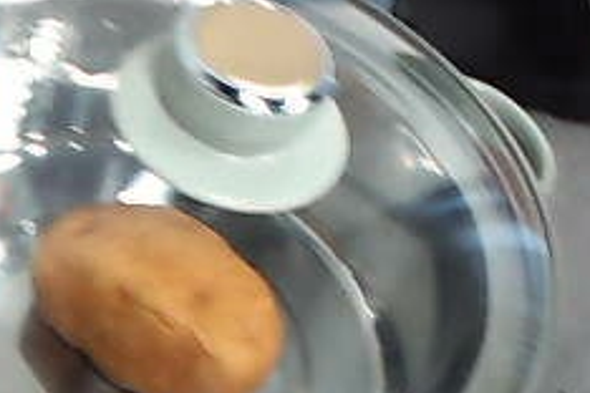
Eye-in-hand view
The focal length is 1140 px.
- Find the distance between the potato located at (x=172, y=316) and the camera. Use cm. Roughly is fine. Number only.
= 37
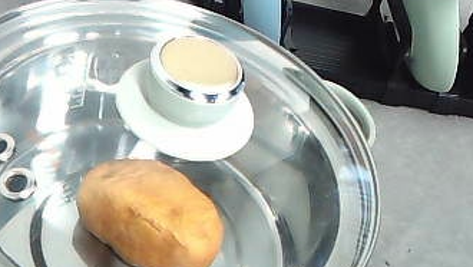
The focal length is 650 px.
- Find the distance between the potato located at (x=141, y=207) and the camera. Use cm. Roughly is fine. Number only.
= 37
